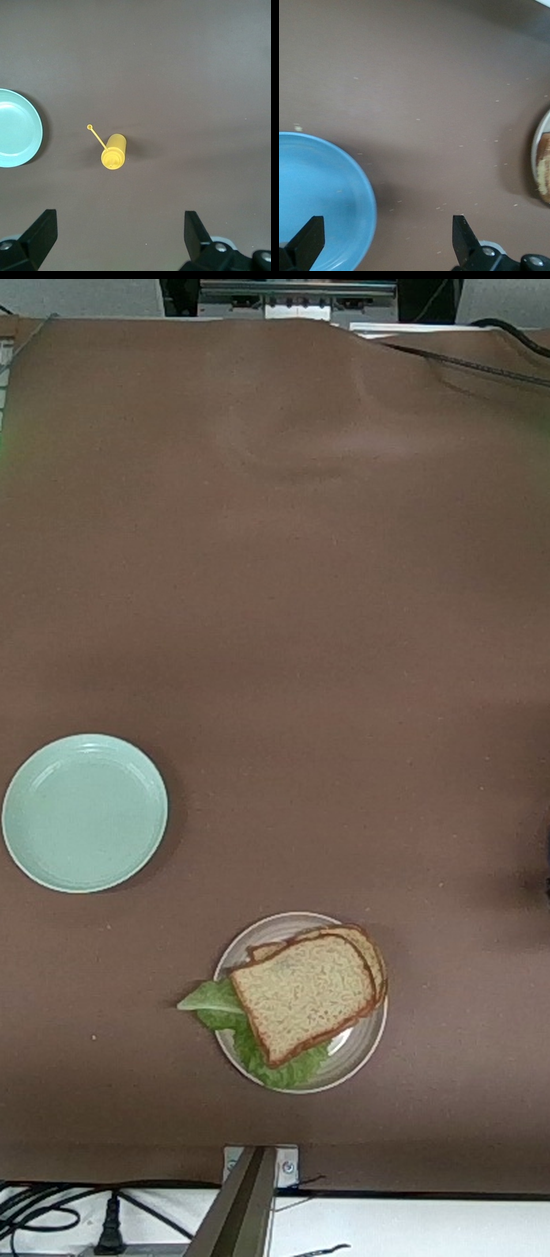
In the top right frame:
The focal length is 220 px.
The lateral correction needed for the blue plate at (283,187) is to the left.
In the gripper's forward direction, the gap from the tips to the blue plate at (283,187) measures 3.7 inches.
